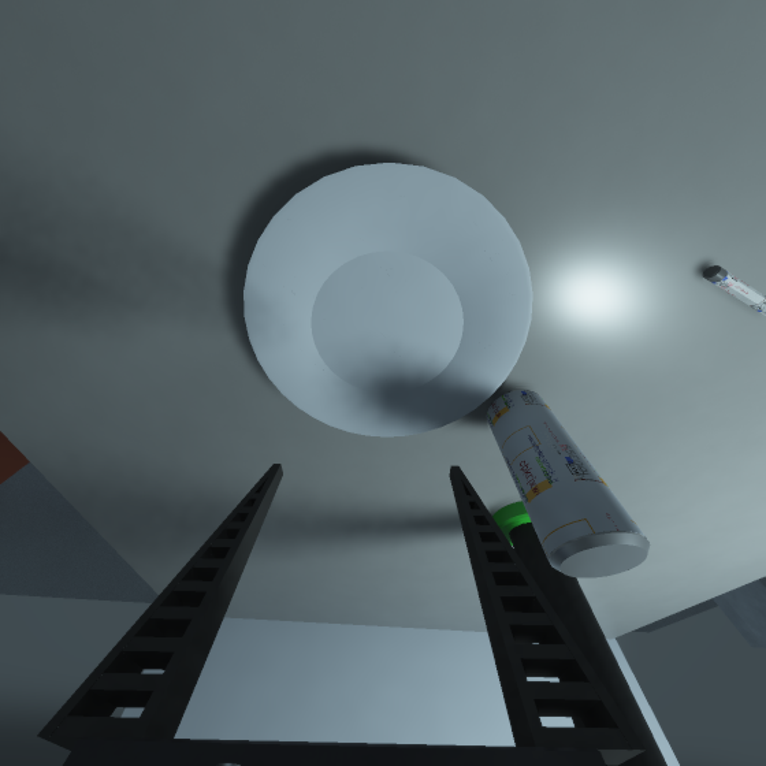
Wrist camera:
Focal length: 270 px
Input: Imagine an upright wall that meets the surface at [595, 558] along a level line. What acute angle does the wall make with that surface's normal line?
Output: 0°
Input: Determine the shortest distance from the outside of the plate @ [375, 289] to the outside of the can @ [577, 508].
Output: 0.7 in
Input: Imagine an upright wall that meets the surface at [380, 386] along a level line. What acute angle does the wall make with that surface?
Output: 89°
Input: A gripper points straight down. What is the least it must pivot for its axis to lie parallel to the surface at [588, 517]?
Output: 0°
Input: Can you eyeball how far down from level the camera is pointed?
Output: 55°
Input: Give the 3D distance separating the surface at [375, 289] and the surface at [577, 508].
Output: 7.4 in
